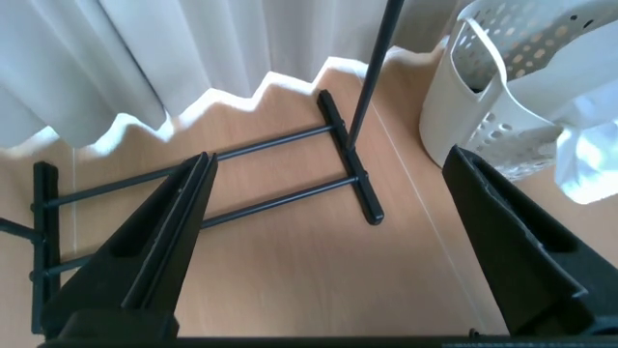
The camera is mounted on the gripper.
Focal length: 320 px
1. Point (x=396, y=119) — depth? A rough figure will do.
37 inches
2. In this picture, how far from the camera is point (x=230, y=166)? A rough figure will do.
33 inches
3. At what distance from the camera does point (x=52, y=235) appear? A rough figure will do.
29 inches
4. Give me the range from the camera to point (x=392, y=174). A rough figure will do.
33 inches
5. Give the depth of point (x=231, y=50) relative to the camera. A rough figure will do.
30 inches
